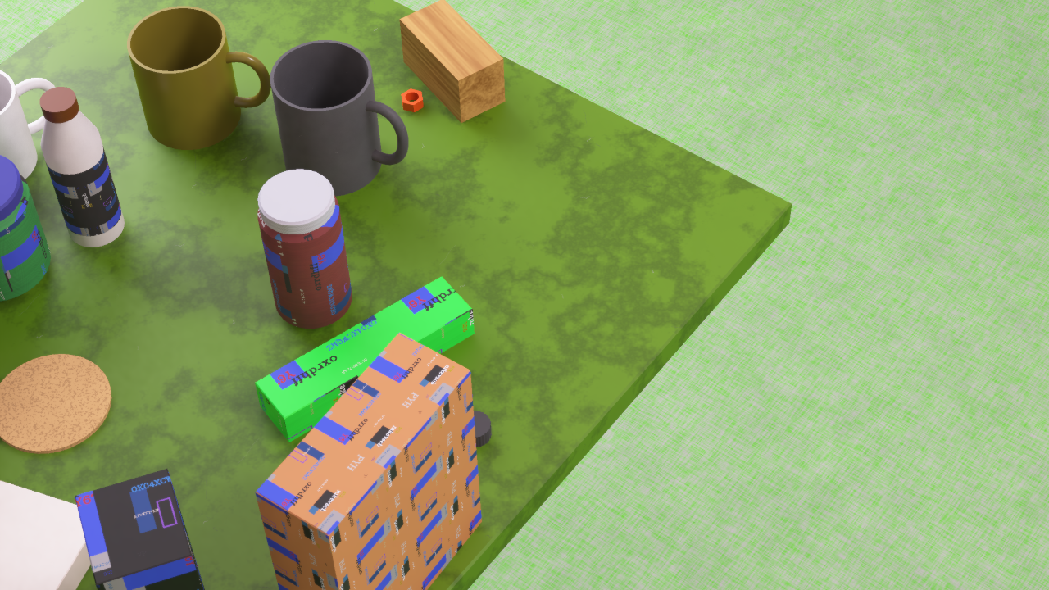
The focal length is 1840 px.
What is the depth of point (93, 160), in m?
1.566
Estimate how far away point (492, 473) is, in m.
1.476
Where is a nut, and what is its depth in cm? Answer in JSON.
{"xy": [412, 96], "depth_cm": 174.3}
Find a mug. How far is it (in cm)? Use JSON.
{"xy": [336, 129], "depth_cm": 160.7}
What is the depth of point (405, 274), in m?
1.610
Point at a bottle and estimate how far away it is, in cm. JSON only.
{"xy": [79, 170], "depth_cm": 156.4}
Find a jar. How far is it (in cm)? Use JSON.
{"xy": [304, 248], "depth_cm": 148.6}
